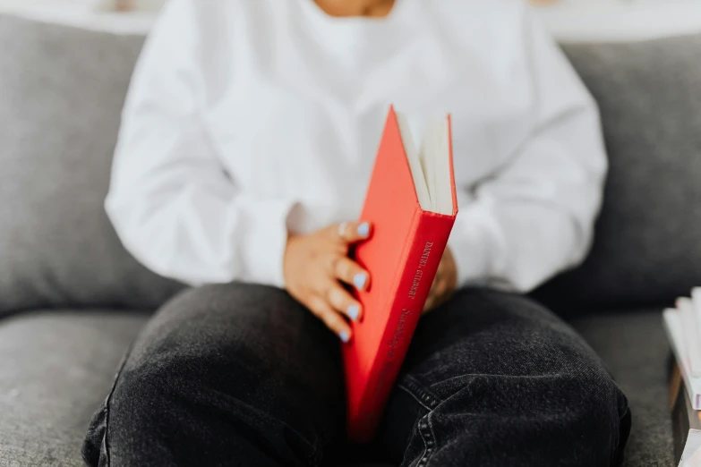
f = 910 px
Prompt: The red book located at 398,261 length? I need it in inches.
Response: 9

Prompt: If I drew a straight line from the red book located at 398,261 to the gray jeans located at 298,400, how long would it be? I need it in inches.
Response: 5

